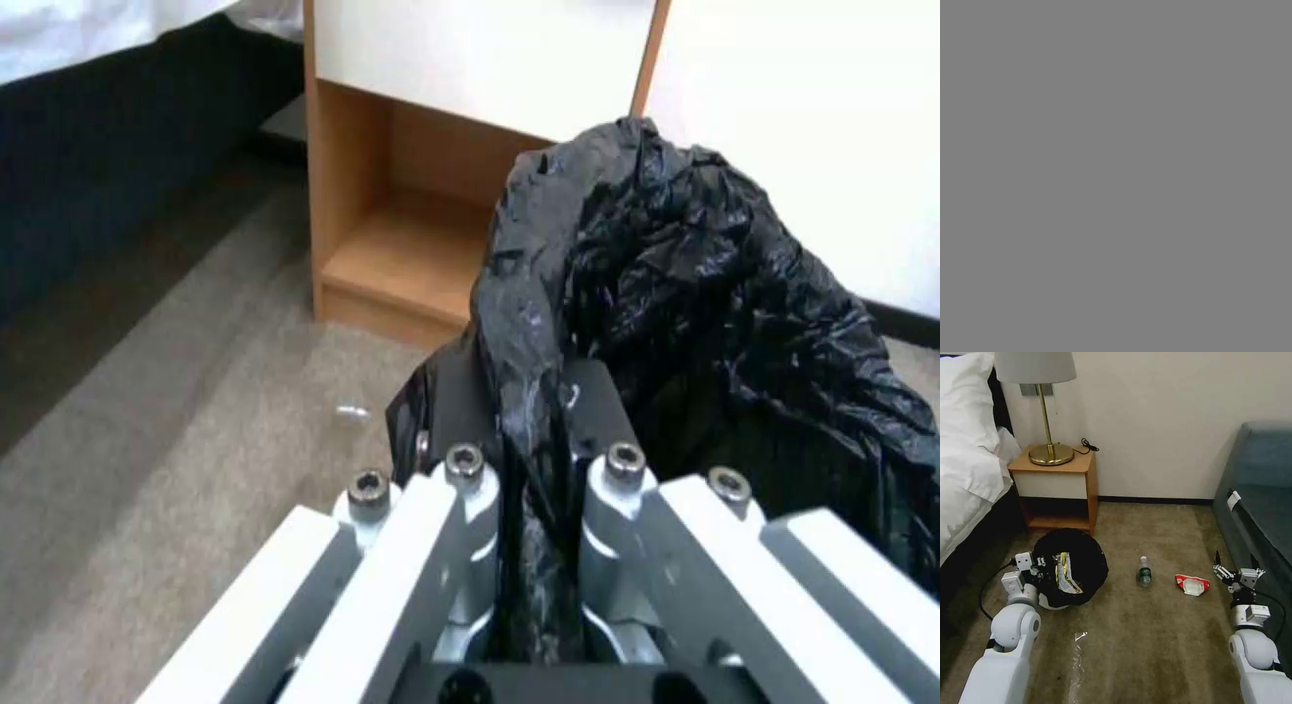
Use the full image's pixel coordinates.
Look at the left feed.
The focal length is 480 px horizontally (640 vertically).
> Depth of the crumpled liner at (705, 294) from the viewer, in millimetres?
153 millimetres.
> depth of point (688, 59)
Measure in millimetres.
819 millimetres.
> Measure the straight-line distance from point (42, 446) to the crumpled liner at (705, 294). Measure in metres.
0.673 metres.
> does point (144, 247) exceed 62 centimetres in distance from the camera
Yes.
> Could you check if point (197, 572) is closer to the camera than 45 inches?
Yes.
